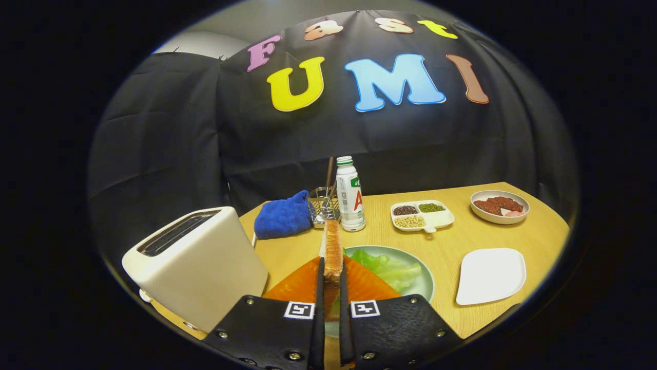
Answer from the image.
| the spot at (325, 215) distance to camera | 454 mm |
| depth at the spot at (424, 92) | 457 mm |
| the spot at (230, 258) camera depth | 166 mm |
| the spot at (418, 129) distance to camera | 524 mm |
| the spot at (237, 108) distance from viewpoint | 744 mm |
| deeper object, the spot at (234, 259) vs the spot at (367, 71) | the spot at (367, 71) |
